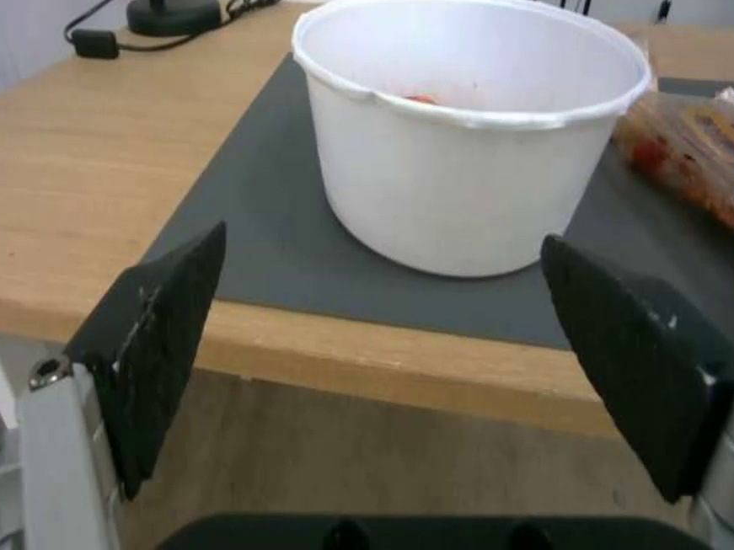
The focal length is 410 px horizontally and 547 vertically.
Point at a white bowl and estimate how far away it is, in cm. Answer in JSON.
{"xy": [468, 124], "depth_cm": 19.1}
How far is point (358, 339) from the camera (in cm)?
23.0
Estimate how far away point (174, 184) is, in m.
0.334
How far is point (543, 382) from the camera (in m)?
0.212
